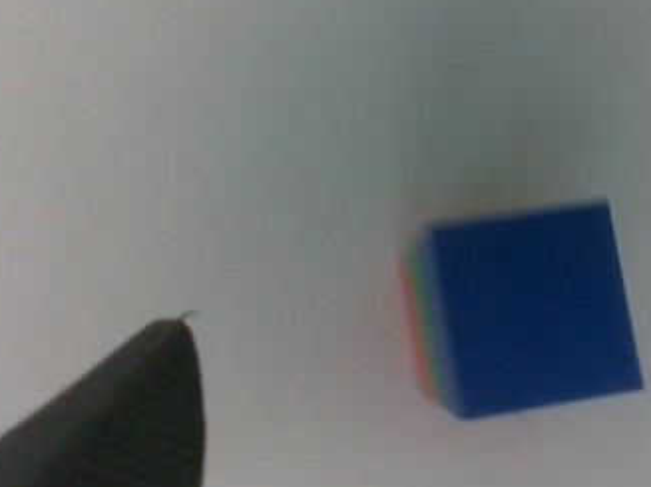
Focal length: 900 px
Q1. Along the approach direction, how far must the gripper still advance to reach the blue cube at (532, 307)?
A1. 11.4 cm in the pointing direction.

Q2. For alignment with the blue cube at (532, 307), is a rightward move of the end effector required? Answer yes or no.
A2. Yes.

